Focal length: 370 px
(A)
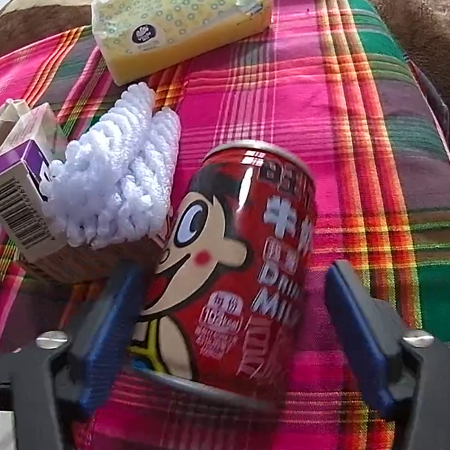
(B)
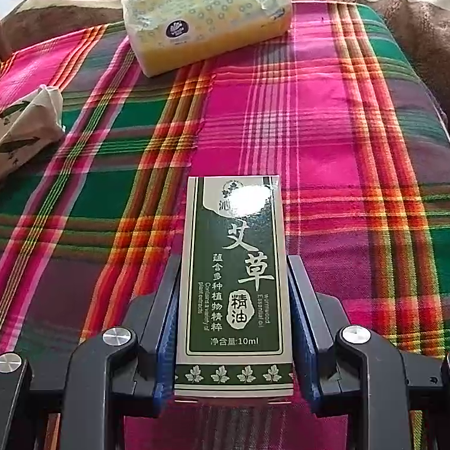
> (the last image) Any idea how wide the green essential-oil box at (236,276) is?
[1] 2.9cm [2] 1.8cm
[1] 2.9cm
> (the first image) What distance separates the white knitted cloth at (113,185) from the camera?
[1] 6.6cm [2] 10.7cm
[2] 10.7cm
